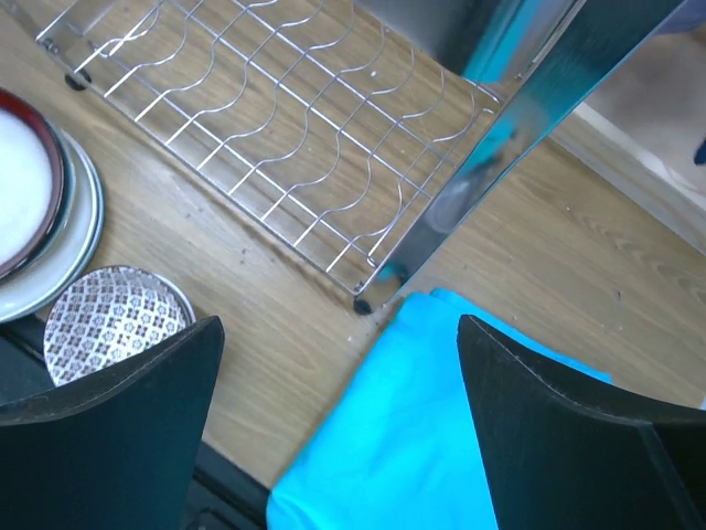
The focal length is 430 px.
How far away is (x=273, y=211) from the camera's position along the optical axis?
0.442 m

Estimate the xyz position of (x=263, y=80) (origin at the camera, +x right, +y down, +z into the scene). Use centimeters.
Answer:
(-10.0, -20.2, 46.5)

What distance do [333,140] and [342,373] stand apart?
24.0 centimetres

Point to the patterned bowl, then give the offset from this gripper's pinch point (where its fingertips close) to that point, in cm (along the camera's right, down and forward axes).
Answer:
(110, 320), offset (-20.9, 2.7, 22.8)

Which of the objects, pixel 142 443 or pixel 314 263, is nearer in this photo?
pixel 142 443

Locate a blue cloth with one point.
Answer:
(386, 442)

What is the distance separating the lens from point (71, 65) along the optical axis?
448 mm

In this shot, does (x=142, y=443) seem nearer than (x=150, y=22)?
Yes

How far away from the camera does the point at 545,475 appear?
0.266 ft

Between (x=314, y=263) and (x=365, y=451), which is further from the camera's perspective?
(x=314, y=263)

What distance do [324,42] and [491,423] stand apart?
0.471 meters

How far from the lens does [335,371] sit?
1.376ft

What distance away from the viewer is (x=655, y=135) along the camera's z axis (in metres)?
0.480

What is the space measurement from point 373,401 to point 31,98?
18.21 inches

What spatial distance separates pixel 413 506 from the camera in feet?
1.231

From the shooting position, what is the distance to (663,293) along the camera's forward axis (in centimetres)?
45.5

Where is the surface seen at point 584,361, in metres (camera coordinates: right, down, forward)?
(0.232, 0.096, 0.437)

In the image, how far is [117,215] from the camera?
16.94 inches

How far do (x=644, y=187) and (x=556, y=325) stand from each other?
169mm
